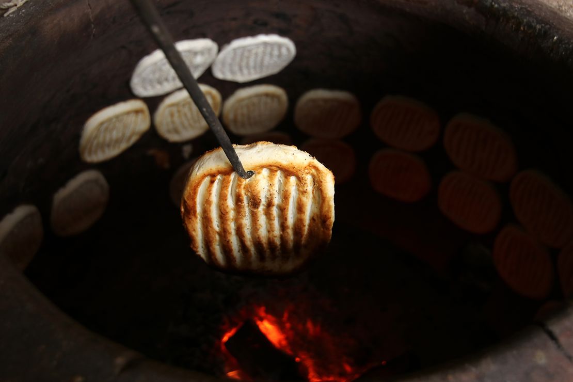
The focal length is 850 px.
Say the depth of the surface at <211, 181>. (Unit: cm) Return JSON.

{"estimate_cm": 73.2}

Say the depth of the oval bread at <259, 208>. (Unit: cm) Return JSON.

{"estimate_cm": 74.1}

Say the depth of the surface at <291, 261>. (Unit: cm) Return JSON.

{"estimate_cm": 79.5}

Say the depth of the surface at <210, 175>. (Unit: cm) Return JSON.

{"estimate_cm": 73.2}

Say the depth of the surface at <36, 124>. (Unit: cm) Return JSON.

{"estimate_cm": 89.0}

Judging from the image, how far is the oval bread at <259, 208> from the surface at <211, 181> in cm? Return JSON.

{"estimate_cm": 4.8}

